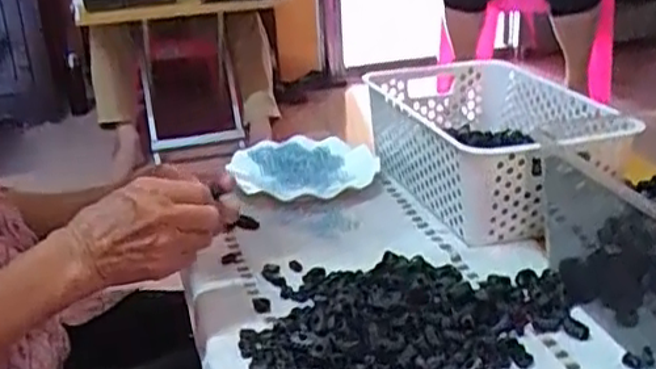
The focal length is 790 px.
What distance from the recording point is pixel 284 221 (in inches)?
32.00

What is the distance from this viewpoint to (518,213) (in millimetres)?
772

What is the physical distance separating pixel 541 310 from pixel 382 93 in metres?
0.356

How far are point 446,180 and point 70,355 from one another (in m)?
0.404

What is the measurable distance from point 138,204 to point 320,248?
0.234 metres

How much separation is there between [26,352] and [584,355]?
457mm

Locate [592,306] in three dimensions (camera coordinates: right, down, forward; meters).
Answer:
(0.230, 0.106, 0.687)

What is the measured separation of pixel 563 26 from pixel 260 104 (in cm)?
83.0

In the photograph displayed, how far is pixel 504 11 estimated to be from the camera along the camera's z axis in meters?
2.590

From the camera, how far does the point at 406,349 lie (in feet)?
2.013

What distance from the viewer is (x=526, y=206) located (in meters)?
0.769

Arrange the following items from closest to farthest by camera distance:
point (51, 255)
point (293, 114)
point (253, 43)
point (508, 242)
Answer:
point (51, 255) → point (508, 242) → point (253, 43) → point (293, 114)

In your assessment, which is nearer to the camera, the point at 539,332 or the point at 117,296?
the point at 539,332

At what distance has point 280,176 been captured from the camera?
0.953 meters

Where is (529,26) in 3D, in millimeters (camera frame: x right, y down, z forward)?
(712, -557, 2783)

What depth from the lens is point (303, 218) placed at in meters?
0.833

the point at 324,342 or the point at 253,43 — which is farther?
the point at 253,43

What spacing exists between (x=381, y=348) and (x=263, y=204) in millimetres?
313

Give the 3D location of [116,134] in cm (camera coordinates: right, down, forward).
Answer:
(-56.5, -13.3, 208.6)

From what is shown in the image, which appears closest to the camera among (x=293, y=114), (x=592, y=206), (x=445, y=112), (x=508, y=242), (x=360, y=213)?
(x=592, y=206)

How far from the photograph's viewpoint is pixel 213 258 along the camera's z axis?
0.798 meters

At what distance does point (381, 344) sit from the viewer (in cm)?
61.4

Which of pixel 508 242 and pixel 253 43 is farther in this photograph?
pixel 253 43
